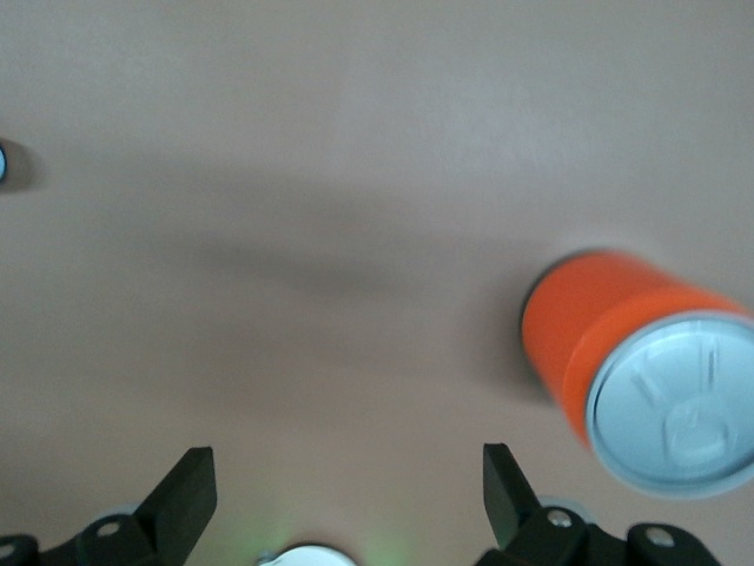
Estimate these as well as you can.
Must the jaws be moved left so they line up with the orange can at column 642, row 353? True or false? false
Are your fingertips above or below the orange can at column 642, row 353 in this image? In the image, the fingertips are below the orange can at column 642, row 353.
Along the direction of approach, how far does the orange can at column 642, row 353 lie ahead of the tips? 190 mm or so.
